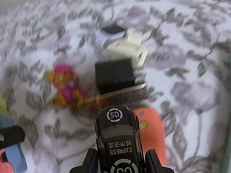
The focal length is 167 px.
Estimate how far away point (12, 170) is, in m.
0.13
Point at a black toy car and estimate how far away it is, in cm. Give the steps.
Pixel: (121, 151)
Edge pixels: (98, 156), (142, 150)
Span in pixels = √((142 − 98)² + (156 − 150)²) = 44 px
True span ≈ 2.9 cm
Depth = focal length × true span ÷ span in pixels = 167 × 2.9 ÷ 44 = 11.0 cm
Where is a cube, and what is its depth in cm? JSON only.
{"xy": [114, 74], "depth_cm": 20.9}
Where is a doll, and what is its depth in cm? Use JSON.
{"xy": [67, 88], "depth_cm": 22.2}
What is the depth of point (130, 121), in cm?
11.6
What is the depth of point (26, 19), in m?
0.43
